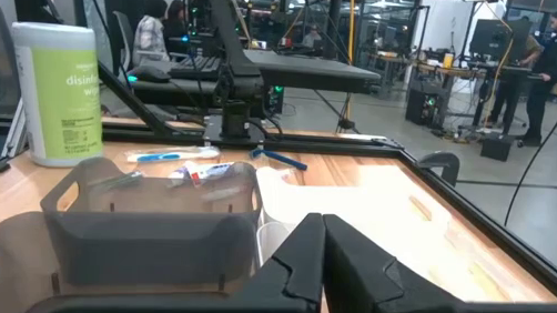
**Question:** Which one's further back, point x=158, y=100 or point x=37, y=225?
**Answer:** Point x=158, y=100.

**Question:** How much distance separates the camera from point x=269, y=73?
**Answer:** 1129 millimeters.

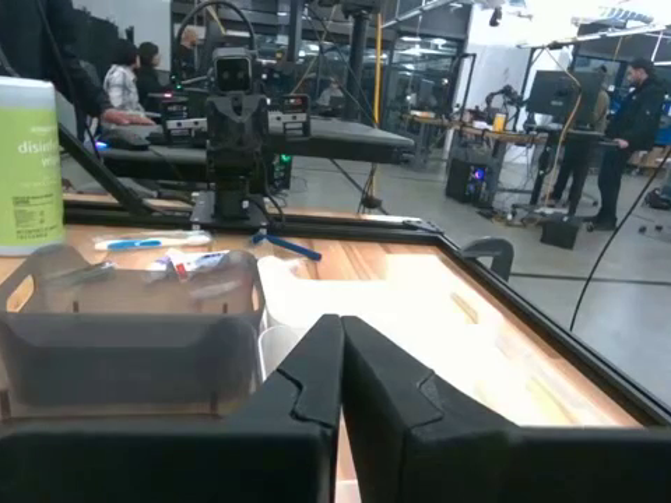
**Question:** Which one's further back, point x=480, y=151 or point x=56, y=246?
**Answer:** Point x=480, y=151.

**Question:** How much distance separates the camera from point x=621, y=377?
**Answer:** 459 millimeters.

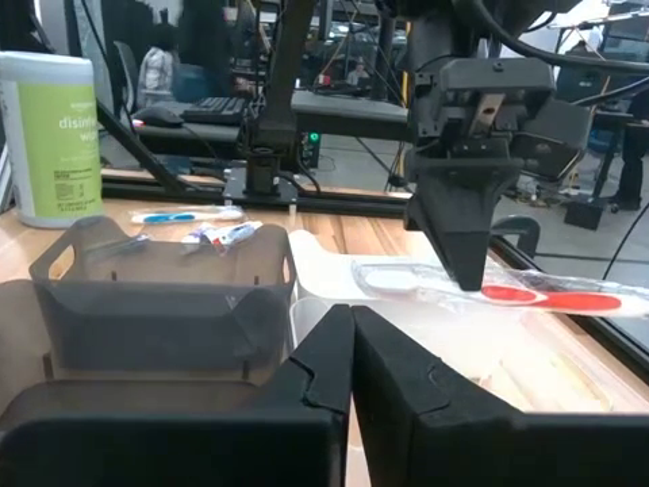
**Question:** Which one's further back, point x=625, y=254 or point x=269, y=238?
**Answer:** Point x=625, y=254.

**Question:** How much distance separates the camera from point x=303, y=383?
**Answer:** 64 millimeters.

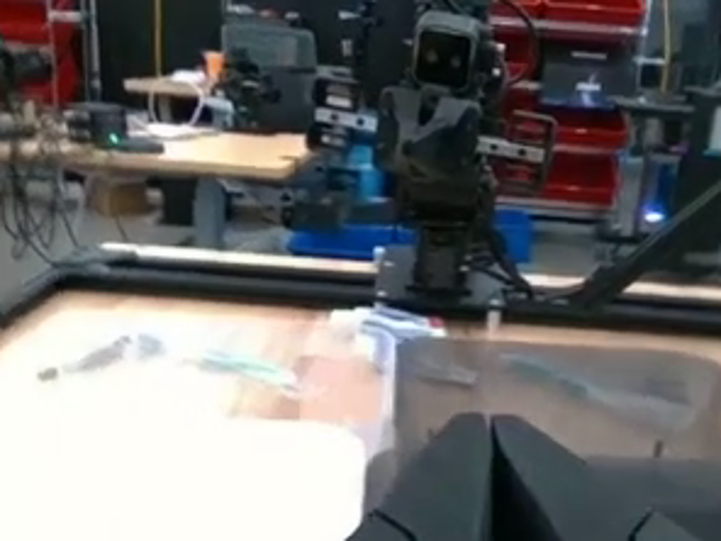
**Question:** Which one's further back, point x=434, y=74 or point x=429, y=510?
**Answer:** Point x=434, y=74.

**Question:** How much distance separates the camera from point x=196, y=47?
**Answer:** 4770 millimeters.

